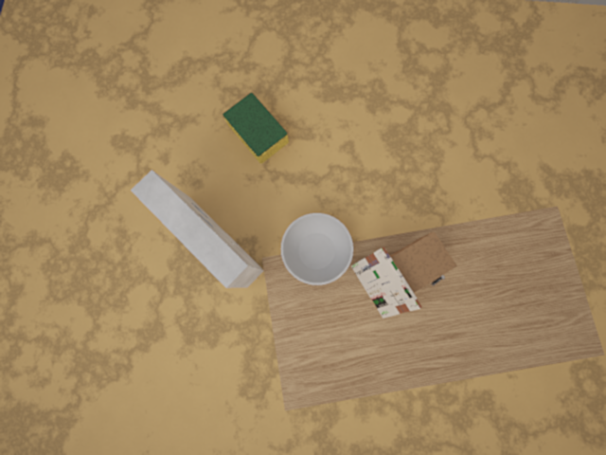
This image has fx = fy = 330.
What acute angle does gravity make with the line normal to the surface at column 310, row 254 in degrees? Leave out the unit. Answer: 0
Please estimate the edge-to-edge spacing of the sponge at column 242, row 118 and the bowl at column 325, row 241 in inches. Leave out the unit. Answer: 5
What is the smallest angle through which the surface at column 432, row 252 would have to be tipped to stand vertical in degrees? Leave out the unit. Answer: 90
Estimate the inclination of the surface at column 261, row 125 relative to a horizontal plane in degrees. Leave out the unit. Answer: 0
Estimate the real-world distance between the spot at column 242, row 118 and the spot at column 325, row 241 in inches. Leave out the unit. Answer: 10
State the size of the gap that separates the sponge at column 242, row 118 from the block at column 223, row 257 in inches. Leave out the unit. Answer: 5
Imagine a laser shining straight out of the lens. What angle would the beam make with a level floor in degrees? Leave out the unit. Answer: 80
